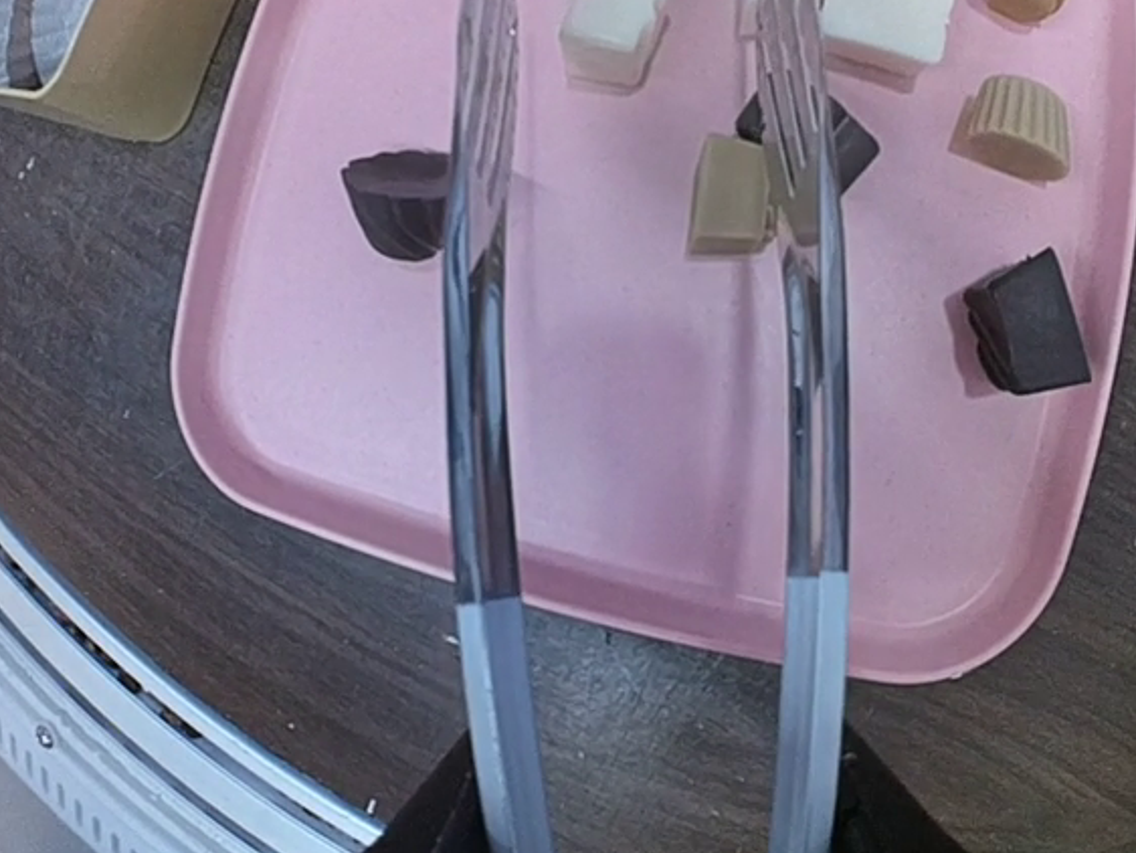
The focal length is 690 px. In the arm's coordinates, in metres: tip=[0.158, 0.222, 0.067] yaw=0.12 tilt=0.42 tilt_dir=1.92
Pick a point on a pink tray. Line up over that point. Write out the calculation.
Pink tray: at (645, 352)
Spot straight below the gripper: (681, 635)
Error right in the picture ≈ -0.008 m
Error up in the picture ≈ 0.059 m
Picture right, in the arm's axes = (cos(yaw), sin(yaw)) = (cos(0.12), sin(0.12)) = (0.993, 0.120)
Picture up, in the arm's axes = (-sin(yaw), cos(yaw)) = (-0.120, 0.993)
Move = error right × picture right + error up × picture up = -0.008 × (0.993, 0.120) + 0.059 × (-0.120, 0.993) = (-0.015, 0.058) m
Goal = tip + move = (0.158, 0.222) + (-0.015, 0.058) = (0.143, 0.280) m
Length of the move = √((-0.015)² + 0.058²) = 0.060 m
Lined up before moving (within 0.02 m)? 0.060 ≥ 0.02, so no
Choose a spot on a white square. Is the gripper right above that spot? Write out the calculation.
White square: at (888, 7)
Spot straight below the gripper: (681, 635)
Error right in the picture ≈ 0.047 m
Error up in the picture ≈ 0.131 m
Picture right, in the arm's axes = (cos(yaw), sin(yaw)) = (cos(0.12), sin(0.12)) = (0.993, 0.120)
Picture up, in the arm's axes = (-sin(yaw), cos(yaw)) = (-0.120, 0.993)
Move = error right × picture right + error up × picture up = 0.047 × (0.993, 0.120) + 0.131 × (-0.120, 0.993) = (0.031, 0.136) m
Goal = tip + move = (0.158, 0.222) + (0.031, 0.136) = (0.189, 0.358) m
Length of the move = √(0.031² + 0.136²) = 0.139 m
Lined up (within 0.02 m)? 0.139 ≥ 0.02, so no
